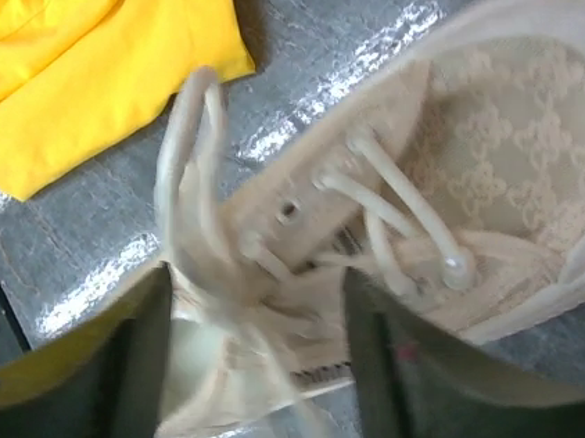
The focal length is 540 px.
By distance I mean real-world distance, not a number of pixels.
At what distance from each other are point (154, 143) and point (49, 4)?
0.089 m

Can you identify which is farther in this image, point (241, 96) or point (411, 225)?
point (241, 96)

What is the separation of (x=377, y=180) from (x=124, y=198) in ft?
0.544

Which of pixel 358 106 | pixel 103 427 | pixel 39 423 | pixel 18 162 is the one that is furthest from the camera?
pixel 18 162

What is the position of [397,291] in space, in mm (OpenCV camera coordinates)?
(30, 21, 161)

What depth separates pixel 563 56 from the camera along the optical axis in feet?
0.470

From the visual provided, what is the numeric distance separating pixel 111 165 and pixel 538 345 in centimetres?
21.7

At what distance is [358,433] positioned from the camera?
0.795 ft

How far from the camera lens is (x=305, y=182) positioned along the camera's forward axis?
17.1 cm

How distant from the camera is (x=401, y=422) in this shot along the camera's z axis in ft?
0.308

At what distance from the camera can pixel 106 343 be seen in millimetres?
93

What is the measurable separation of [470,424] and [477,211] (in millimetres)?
122

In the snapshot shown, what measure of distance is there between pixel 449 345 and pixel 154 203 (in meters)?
0.207

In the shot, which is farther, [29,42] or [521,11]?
[29,42]

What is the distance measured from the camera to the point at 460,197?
0.178 metres

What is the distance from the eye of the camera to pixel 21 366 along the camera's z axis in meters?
0.083

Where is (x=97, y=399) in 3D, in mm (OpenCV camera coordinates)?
(-30, 28, 83)

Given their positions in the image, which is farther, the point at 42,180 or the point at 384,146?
the point at 42,180

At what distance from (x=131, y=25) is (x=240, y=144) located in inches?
2.99

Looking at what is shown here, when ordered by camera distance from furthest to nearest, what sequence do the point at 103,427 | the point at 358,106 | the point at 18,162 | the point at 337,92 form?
the point at 18,162 → the point at 337,92 → the point at 358,106 → the point at 103,427

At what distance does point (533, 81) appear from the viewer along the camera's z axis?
0.151 meters

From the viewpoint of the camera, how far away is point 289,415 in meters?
0.258

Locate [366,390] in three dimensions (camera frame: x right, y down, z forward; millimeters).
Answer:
(17, 39, 124)
